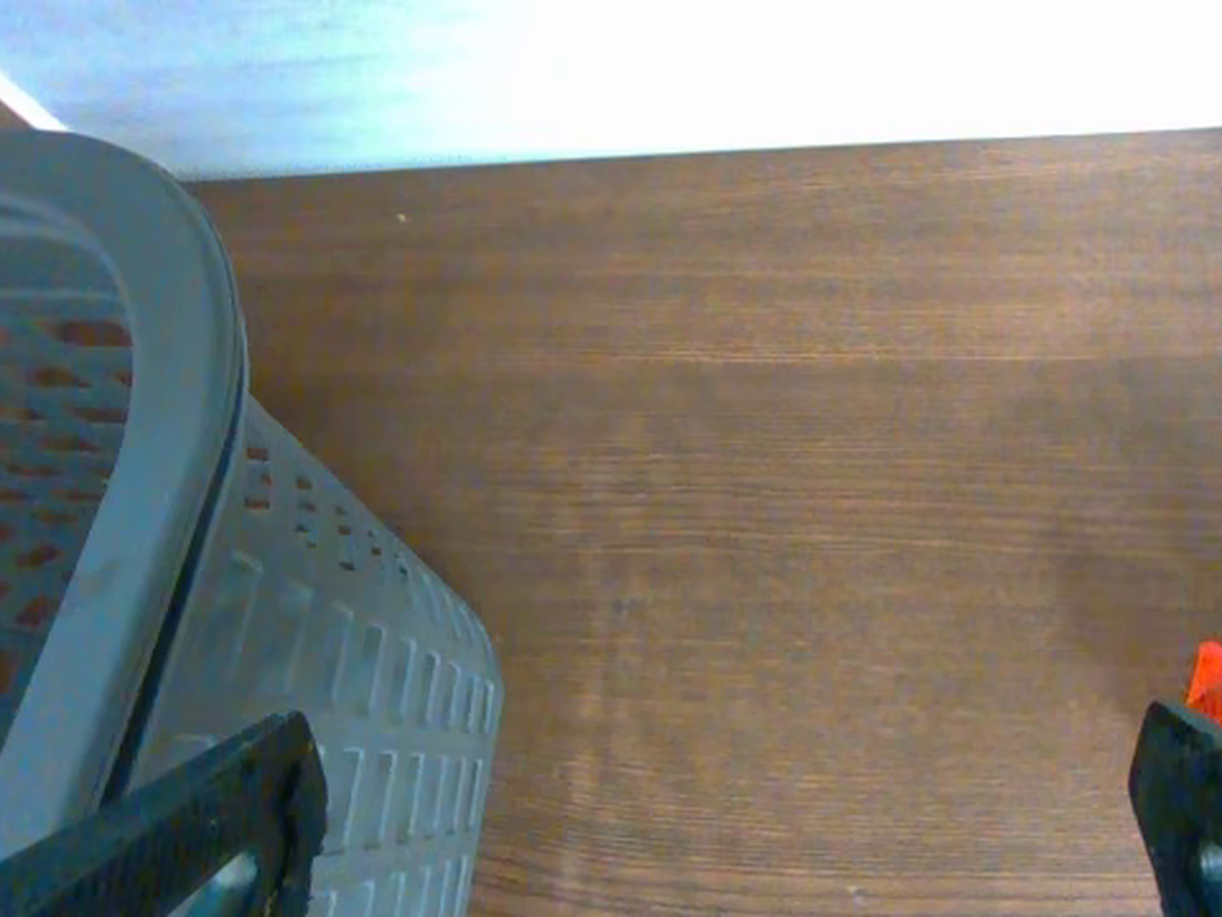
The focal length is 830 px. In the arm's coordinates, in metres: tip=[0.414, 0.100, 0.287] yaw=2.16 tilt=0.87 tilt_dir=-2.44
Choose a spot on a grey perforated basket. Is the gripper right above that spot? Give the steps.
Grey perforated basket: pixel (174, 589)
Where the gripper would land: (816, 802)
Offset right in the picture: about -0.100 m
Offset up in the picture: about 0.028 m
Picture right, in the arm's axes = (cos(yaw), sin(yaw)) = (cos(2.16), sin(2.16)) = (-0.556, 0.831)
Picture up, in the arm's axes = (-sin(yaw), cos(yaw)) = (-0.831, -0.556)
Move = offset right * picture right + offset up * picture up = -0.100 * (-0.556, 0.831) + 0.028 * (-0.831, -0.556) = (0.032, -0.099) m
Target = tip + move = (0.414, 0.100) + (0.032, -0.099) = (0.446, 0.001) m
Length of the move = sqrt(0.032^2 + (-0.099)^2) = 0.104 m
Lined up (within 0.02 m)? 0.104 >= 0.02, so no
